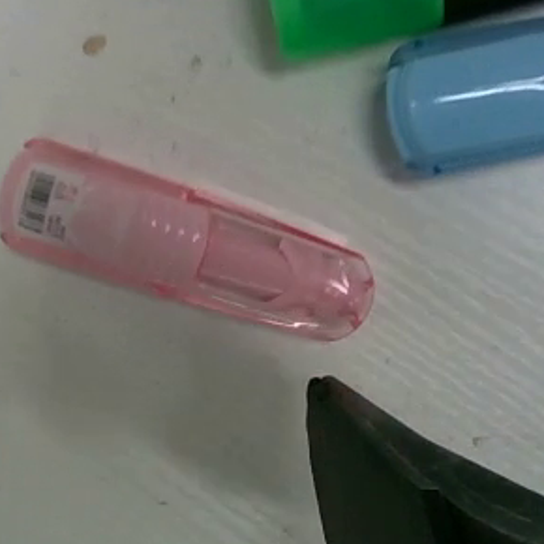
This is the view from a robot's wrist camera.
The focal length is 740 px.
Q: answer left or right: which way must the pink cap near (x=77, y=211) move to be horizontally centred in the image?
A: right
Q: the move from the blue cap near (x=486, y=92) to the pink cap near (x=77, y=211) in camera left/right, up/down, forward/back? Measure in inches.
A: left by 3.1; down by 0.8; forward by 1.0
Q: Is the pink cap near (x=77, y=211) too wide for the fingers, given they open to 2 inches? Yes or no?
A: no
